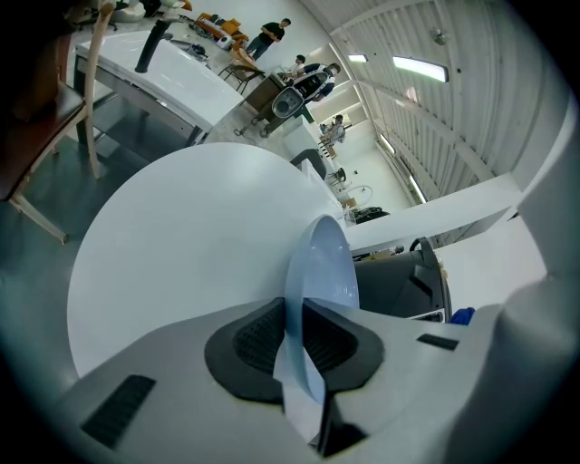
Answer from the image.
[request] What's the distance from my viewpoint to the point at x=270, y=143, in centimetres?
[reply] The depth is 212.7 centimetres.
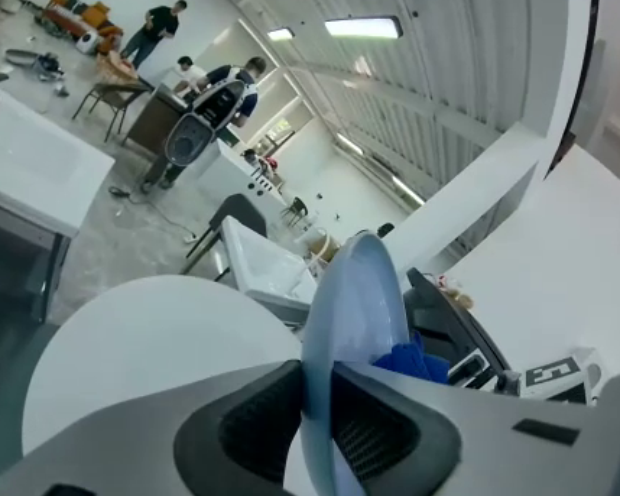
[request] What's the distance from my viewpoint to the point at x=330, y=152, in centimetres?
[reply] The depth is 503.1 centimetres.
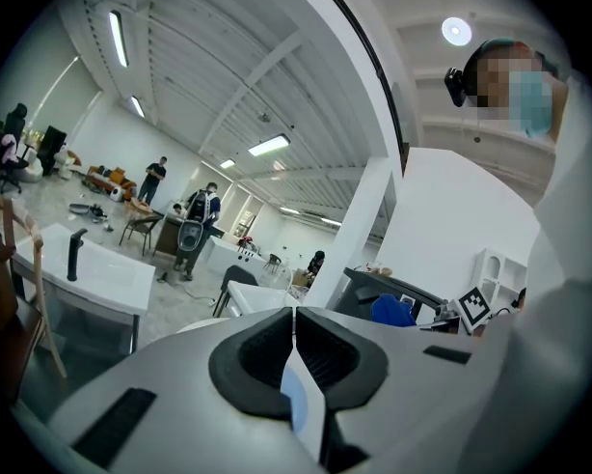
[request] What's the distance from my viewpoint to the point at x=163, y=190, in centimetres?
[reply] The depth is 354.1 centimetres.
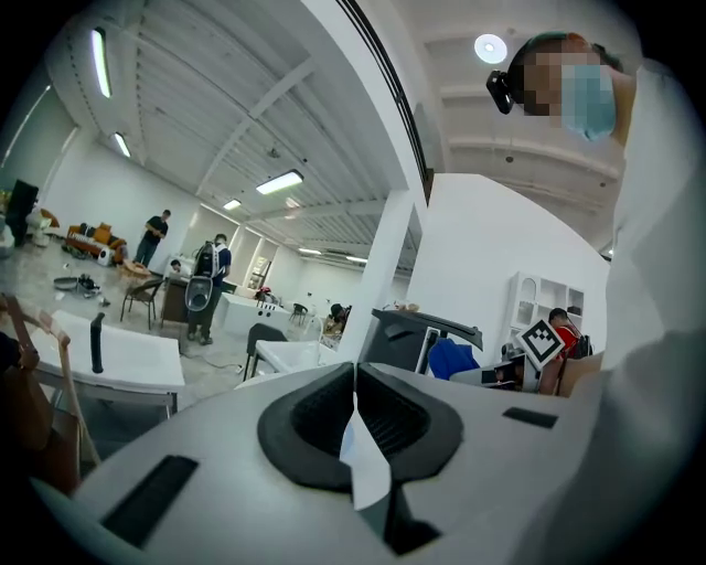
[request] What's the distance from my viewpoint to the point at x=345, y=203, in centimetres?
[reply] The depth is 276.3 centimetres.
